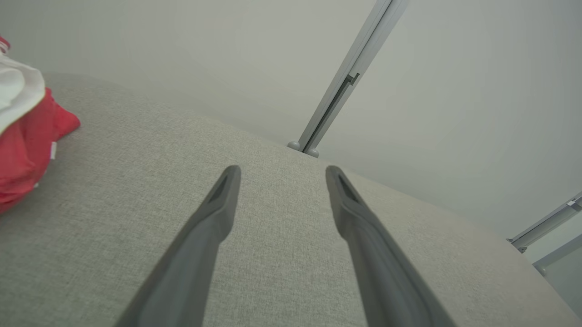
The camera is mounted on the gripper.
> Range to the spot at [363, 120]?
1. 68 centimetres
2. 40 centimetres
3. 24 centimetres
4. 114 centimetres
1
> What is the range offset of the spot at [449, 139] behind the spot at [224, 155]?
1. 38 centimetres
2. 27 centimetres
1
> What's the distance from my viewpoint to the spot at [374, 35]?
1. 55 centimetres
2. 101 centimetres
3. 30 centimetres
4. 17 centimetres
1
